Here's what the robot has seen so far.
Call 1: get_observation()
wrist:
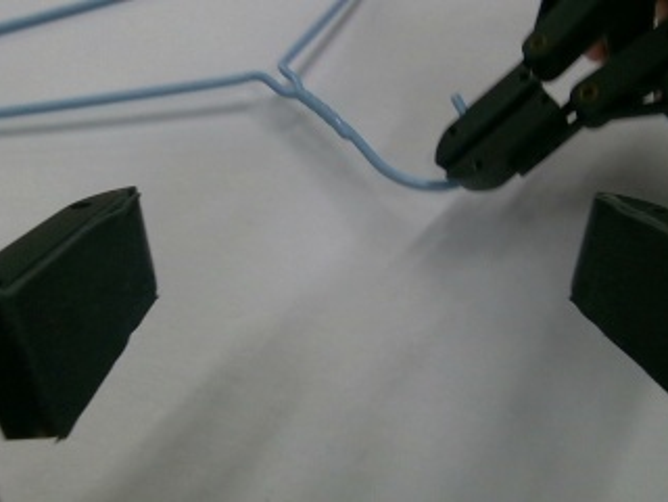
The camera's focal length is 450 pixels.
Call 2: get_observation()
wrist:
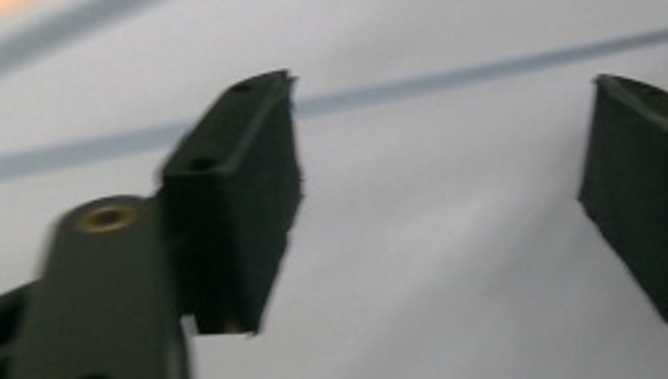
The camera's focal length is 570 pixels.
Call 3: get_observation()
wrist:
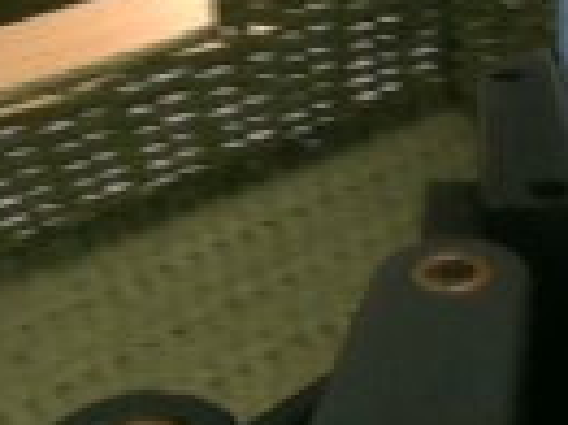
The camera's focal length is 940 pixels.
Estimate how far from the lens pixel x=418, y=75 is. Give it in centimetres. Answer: Approx. 39.2 cm
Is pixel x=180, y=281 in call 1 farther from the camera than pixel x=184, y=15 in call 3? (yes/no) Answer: No
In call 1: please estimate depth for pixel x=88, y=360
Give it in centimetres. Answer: Approx. 7.2 cm
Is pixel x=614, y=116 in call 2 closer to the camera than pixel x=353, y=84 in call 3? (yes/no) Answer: Yes
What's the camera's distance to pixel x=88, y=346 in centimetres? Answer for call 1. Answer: Approx. 7.2 cm
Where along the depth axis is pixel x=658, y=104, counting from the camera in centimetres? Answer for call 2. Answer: Approx. 9.2 cm
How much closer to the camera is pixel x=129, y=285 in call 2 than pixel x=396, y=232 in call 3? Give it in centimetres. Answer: 28.9 cm
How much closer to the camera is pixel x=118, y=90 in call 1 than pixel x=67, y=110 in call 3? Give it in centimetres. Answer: 15.9 cm
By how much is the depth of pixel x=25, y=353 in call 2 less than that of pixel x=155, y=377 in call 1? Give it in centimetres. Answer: 7.5 cm
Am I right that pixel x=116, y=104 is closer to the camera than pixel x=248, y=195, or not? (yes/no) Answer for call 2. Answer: No
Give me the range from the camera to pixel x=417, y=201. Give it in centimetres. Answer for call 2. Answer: Approx. 26.4 cm
